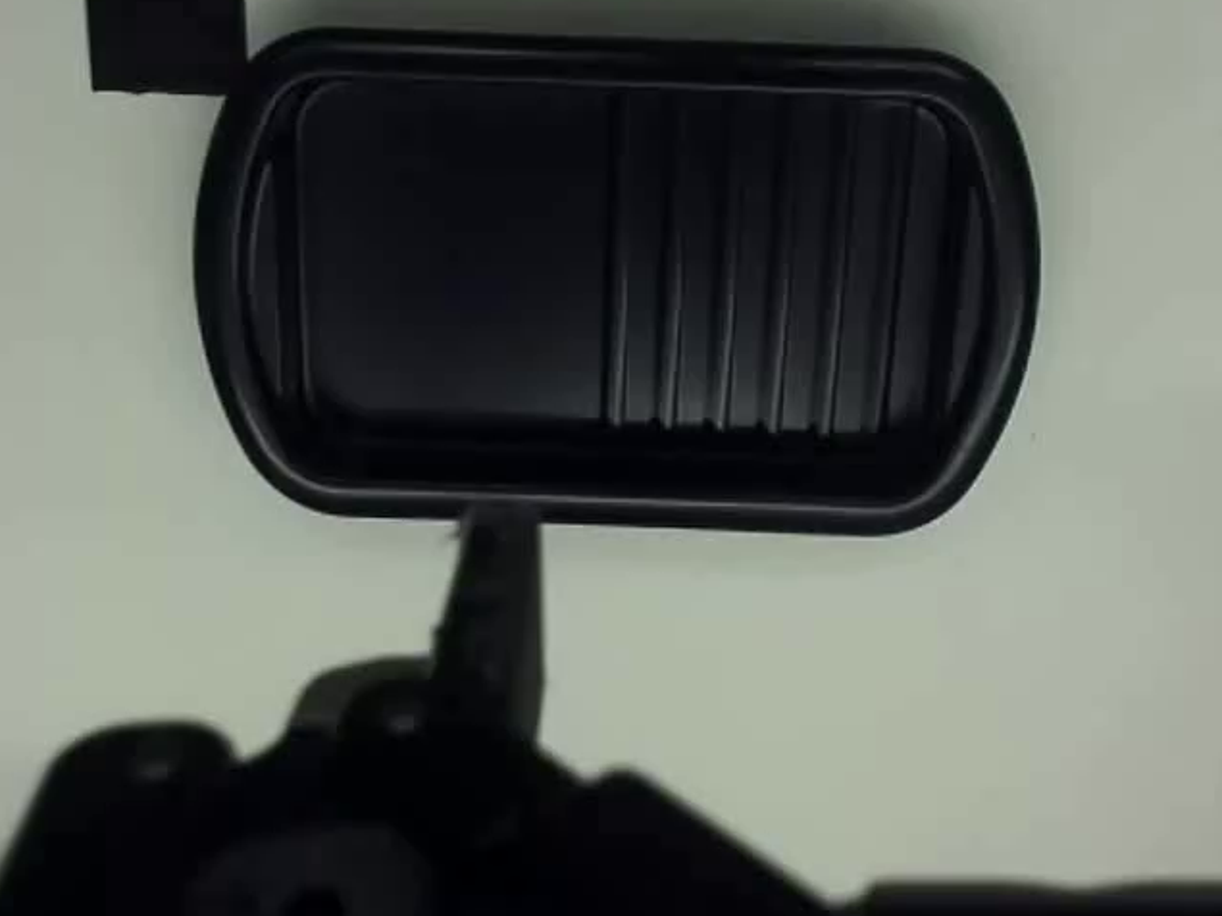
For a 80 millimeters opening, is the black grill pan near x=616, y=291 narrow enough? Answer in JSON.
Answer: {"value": false}
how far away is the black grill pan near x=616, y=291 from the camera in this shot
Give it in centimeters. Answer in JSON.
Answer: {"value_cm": 46.1}
